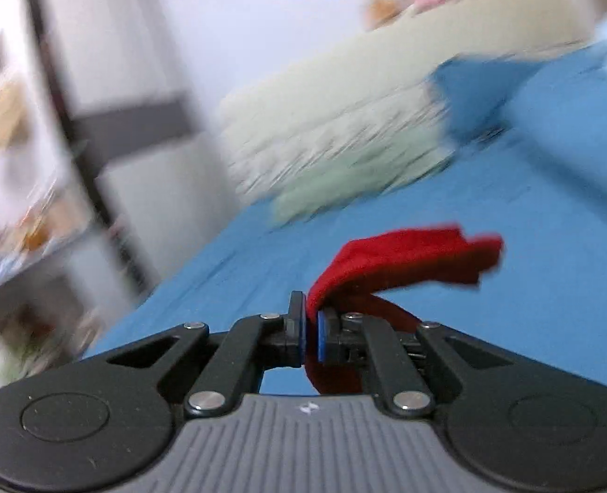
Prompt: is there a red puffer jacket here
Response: no

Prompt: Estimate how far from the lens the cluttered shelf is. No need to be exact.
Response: 36 inches.

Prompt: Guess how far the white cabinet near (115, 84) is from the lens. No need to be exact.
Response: Maybe 54 inches.

